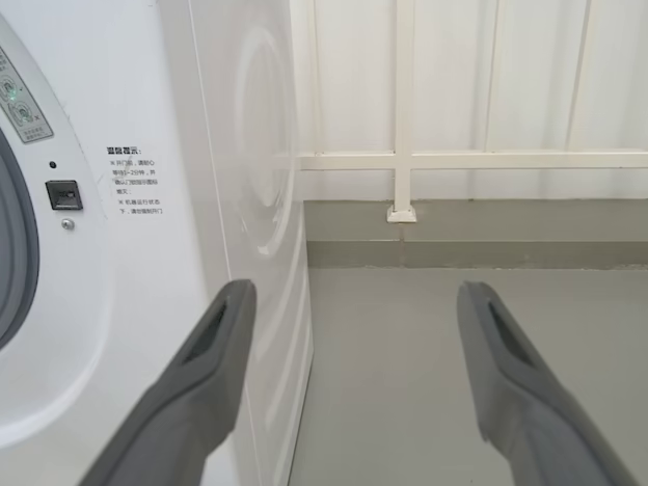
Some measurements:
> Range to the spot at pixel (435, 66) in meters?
1.274
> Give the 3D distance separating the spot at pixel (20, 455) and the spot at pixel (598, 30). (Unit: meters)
1.362
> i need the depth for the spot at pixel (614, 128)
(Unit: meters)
1.256
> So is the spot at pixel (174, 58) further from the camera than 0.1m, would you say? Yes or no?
Yes
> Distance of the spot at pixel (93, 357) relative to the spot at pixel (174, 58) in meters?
0.245
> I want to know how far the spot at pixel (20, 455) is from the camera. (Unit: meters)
0.460
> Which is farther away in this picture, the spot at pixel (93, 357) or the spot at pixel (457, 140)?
spot at pixel (457, 140)
